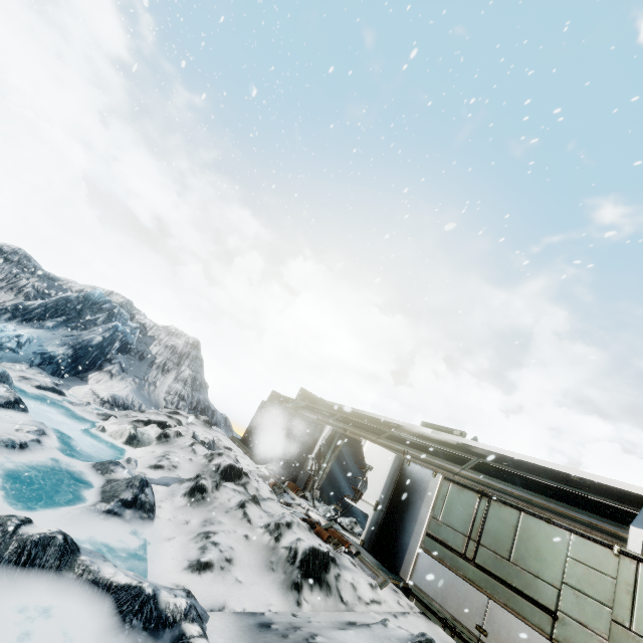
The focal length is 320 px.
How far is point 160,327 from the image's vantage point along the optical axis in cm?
2470

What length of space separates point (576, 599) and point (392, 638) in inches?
128

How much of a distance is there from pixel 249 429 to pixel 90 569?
51.5 feet

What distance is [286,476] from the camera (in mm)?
13352

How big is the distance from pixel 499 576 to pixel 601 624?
1.62 m

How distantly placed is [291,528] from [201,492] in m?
2.65

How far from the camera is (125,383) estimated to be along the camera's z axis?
18234 millimetres

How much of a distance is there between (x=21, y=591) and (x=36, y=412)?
9.20m

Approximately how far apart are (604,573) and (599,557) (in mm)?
224

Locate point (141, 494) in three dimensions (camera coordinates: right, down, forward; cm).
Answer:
(-408, 393, 728)

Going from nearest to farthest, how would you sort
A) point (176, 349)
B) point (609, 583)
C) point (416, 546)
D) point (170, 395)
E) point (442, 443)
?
point (609, 583)
point (416, 546)
point (442, 443)
point (170, 395)
point (176, 349)

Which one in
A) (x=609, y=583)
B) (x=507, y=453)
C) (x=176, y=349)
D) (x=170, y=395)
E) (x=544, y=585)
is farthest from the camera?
(x=176, y=349)

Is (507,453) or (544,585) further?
(507,453)

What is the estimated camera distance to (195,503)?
318 inches

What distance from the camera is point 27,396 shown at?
456 inches

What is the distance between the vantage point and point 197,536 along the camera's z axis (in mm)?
6758

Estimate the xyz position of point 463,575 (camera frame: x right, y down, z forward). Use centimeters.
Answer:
(308, 550, 696)

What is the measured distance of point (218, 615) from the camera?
503cm

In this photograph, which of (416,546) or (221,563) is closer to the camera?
(221,563)

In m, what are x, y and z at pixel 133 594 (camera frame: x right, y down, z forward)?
(-2.59, 3.75, 4.41)

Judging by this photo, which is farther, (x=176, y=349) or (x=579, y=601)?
(x=176, y=349)

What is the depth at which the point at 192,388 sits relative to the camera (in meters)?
21.8

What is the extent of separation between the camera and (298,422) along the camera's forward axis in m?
15.9
